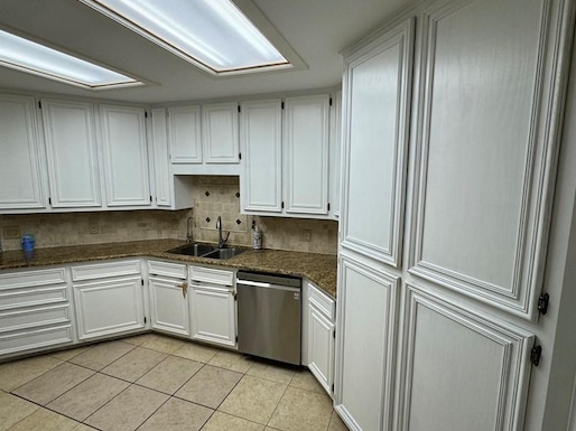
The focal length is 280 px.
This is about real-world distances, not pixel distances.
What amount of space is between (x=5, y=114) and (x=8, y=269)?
1.37 meters

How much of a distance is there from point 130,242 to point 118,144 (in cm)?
113

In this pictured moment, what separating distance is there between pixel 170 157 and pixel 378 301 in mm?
2616

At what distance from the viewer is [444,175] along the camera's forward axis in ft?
3.47

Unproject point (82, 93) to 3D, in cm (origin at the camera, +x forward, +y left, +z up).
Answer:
(279, 192, 115)

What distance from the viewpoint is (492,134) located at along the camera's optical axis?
0.88 m

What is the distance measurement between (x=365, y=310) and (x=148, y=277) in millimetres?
2369

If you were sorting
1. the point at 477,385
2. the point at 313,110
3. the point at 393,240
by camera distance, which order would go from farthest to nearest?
the point at 313,110 → the point at 393,240 → the point at 477,385

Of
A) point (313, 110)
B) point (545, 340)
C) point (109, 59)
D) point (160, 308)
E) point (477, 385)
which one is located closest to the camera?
point (545, 340)

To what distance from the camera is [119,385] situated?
2372 millimetres

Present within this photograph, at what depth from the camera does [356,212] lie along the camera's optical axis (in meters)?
1.59

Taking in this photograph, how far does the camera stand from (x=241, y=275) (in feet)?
8.31

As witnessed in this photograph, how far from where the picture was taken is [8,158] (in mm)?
2731

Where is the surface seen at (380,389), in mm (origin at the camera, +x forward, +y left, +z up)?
(1469, -491, -911)

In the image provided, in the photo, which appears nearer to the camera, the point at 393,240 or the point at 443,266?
the point at 443,266

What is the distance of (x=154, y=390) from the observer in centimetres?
231

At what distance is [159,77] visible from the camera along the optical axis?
2.23m

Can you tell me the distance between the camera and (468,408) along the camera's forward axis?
1015mm

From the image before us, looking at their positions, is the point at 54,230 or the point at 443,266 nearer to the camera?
the point at 443,266

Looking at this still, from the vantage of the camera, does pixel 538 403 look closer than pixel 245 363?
Yes

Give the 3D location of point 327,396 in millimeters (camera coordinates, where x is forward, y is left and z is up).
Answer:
(2200, -319, -1409)

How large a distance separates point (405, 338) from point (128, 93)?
299cm

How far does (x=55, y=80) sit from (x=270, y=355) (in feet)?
9.43
